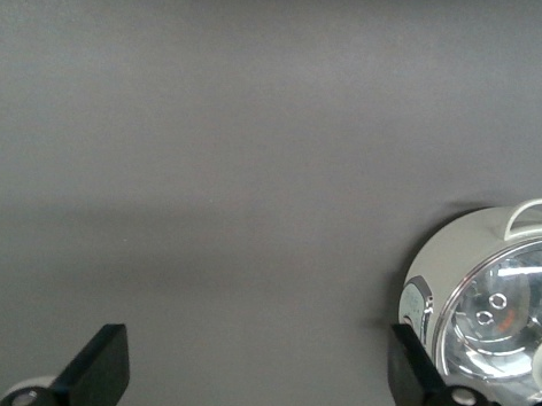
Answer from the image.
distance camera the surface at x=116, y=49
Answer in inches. 20.2 inches
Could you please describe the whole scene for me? The view shows a mostly empty, plain grey surface with two dark gripper fingers at the bottom edge. On the right, partly out of frame, is a cream-coloured round appliance or pot with a handle and a shiny, see-through lid. Some light reflects off the lid, and a soft shadow falls beside it.
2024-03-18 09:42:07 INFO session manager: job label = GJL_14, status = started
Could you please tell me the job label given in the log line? The job label is GJL_14.
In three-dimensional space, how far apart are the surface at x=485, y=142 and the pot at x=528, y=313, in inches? 7.9 inches
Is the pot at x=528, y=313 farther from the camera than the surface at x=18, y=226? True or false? false
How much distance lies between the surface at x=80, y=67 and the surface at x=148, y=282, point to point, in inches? 11.0 inches
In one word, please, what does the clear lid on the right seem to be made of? Glass
